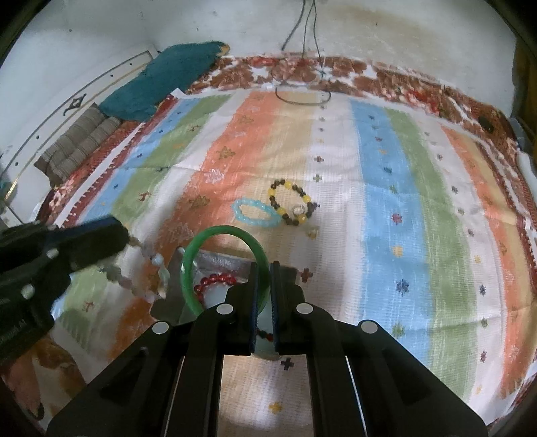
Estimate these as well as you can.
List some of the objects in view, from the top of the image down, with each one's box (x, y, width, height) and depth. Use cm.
teal pillow: [99, 41, 126, 81], 63.4 cm
black and yellow bracelet: [267, 179, 52, 47], 30.0 cm
light blue bead bracelet: [232, 197, 50, 31], 30.3 cm
red bead bracelet: [194, 273, 43, 31], 24.0 cm

